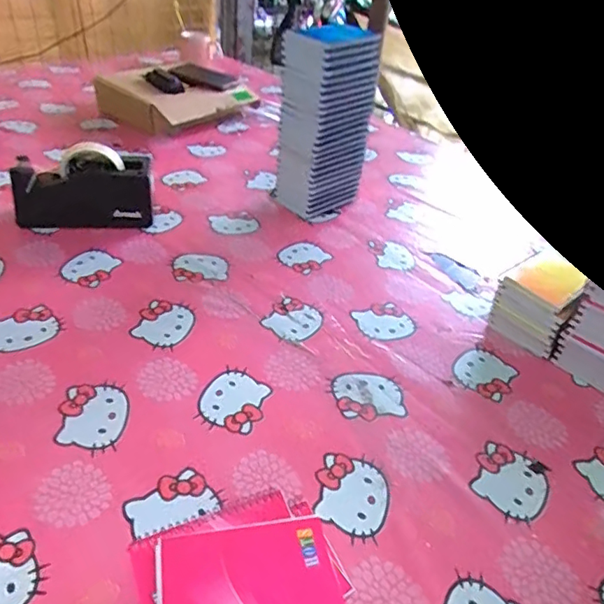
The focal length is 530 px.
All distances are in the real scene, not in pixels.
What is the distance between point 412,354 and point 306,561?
1.077ft

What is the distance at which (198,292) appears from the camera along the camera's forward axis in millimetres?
739

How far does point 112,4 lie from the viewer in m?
1.408

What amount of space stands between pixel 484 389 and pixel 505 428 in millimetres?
58

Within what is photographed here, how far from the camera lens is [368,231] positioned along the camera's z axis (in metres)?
0.910

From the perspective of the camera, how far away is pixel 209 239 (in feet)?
2.794

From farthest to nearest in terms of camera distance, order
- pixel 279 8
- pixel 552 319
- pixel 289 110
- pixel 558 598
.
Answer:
1. pixel 279 8
2. pixel 289 110
3. pixel 552 319
4. pixel 558 598

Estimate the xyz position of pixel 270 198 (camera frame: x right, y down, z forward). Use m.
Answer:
(-0.057, -0.189, 0.967)

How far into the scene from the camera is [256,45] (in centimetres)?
201.2

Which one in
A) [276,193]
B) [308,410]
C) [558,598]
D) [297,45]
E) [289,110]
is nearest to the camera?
[558,598]

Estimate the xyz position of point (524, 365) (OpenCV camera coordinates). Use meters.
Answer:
(0.288, 0.082, 0.684)

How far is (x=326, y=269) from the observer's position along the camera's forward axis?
81.0cm

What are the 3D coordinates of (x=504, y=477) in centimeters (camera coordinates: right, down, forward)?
(20.9, 18.0, 54.4)

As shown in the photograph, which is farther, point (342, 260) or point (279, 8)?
point (279, 8)

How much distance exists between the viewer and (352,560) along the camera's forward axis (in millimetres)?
460

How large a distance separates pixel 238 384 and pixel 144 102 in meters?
0.774

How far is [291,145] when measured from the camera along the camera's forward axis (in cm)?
88.2

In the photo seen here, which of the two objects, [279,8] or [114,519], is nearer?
[114,519]

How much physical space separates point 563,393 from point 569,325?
84 mm

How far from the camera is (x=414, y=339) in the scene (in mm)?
707

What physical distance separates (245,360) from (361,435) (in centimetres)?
16.5

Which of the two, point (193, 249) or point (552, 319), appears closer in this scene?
point (552, 319)

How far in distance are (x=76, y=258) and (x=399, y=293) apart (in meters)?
0.474
